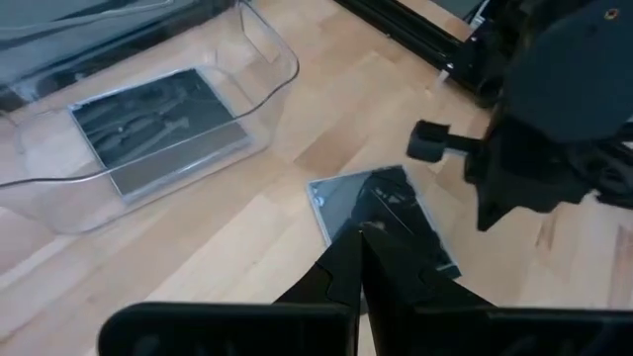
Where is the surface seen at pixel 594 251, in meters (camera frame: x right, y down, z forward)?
(0.356, 0.091, 0.408)

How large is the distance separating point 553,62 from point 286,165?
264 mm

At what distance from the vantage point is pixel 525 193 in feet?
0.771

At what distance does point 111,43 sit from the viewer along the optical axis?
1.271ft

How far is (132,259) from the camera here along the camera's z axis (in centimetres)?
28.3

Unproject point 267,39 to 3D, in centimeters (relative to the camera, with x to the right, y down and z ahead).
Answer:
(-7.6, -21.1, 47.3)

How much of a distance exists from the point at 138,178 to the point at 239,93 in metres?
0.162

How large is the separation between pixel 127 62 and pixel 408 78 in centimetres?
39.5

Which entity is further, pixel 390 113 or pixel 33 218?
pixel 390 113

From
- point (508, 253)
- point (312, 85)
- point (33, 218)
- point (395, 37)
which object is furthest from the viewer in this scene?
point (395, 37)

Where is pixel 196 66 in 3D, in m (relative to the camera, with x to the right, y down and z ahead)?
(-0.160, -0.149, 0.415)

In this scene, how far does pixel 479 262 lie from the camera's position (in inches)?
14.25

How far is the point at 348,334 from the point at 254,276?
28.2 cm

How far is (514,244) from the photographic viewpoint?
385 millimetres

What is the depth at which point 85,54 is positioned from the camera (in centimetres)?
37.1

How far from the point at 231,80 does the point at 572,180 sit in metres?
0.375

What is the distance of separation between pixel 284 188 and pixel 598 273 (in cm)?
40.1

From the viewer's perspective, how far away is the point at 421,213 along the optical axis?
0.379m

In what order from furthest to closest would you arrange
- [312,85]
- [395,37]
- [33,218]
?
[395,37]
[312,85]
[33,218]

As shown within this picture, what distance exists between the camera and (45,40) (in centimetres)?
36.1

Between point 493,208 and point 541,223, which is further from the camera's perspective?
point 541,223

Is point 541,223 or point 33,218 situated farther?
point 541,223

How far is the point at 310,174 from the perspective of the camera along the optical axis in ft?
1.222
